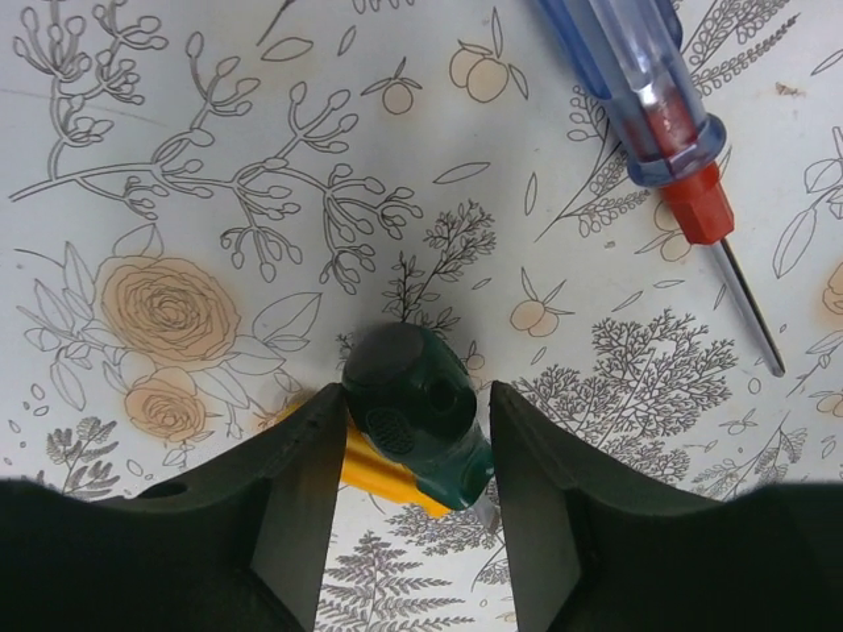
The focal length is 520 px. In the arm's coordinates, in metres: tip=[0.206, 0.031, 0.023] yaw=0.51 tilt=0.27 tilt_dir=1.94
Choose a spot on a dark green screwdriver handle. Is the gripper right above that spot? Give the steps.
Dark green screwdriver handle: pixel (411, 408)
Where the gripper would land: (417, 388)
Error right in the image: about -0.001 m
Error up in the image: about 0.008 m, after correcting for the viewing angle (in raw pixels, the point is below the landing spot)
Image right, in the arm's axes = (cos(yaw), sin(yaw)) = (cos(0.51), sin(0.51)) = (0.873, 0.488)
Image up, in the arm's axes = (-sin(yaw), cos(yaw)) = (-0.488, 0.873)
Move = error right * image right + error up * image up = -0.001 * (0.873, 0.488) + 0.008 * (-0.488, 0.873) = (-0.005, 0.006) m
Goal = tip + move = (0.206, 0.031) + (-0.005, 0.006) = (0.201, 0.037) m
Distance to move = sqrt((-0.005)^2 + 0.006^2) = 0.008 m
Lined up (within 0.02 m)? 0.008 < 0.02, so yes
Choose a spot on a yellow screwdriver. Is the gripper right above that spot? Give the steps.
Yellow screwdriver: pixel (376, 477)
Where the gripper would land: (417, 388)
Error right in the image: about -0.013 m
Error up in the image: about -0.029 m
Image right, in the arm's axes = (cos(yaw), sin(yaw)) = (cos(0.51), sin(0.51)) = (0.873, 0.488)
Image up, in the arm's axes = (-sin(yaw), cos(yaw)) = (-0.488, 0.873)
Move = error right * image right + error up * image up = -0.013 * (0.873, 0.488) + (-0.029) * (-0.488, 0.873) = (0.003, -0.032) m
Goal = tip + move = (0.206, 0.031) + (0.003, -0.032) = (0.209, -0.001) m
Distance to move = sqrt(0.003^2 + (-0.032)^2) = 0.032 m
Lined up (within 0.02 m)? 0.032 >= 0.02, so no
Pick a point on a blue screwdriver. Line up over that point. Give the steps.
Blue screwdriver: pixel (646, 79)
Where the gripper would land: (417, 388)
Error right in the image: about 0.045 m
Error up in the image: about 0.083 m
Image right, in the arm's axes = (cos(yaw), sin(yaw)) = (cos(0.51), sin(0.51)) = (0.873, 0.488)
Image up, in the arm's axes = (-sin(yaw), cos(yaw)) = (-0.488, 0.873)
Move = error right * image right + error up * image up = 0.045 * (0.873, 0.488) + 0.083 * (-0.488, 0.873) = (-0.001, 0.094) m
Goal = tip + move = (0.206, 0.031) + (-0.001, 0.094) = (0.205, 0.125) m
Distance to move = sqrt((-0.001)^2 + 0.094^2) = 0.094 m
Lined up to begin with (within 0.02 m)? 0.094 >= 0.02, so no
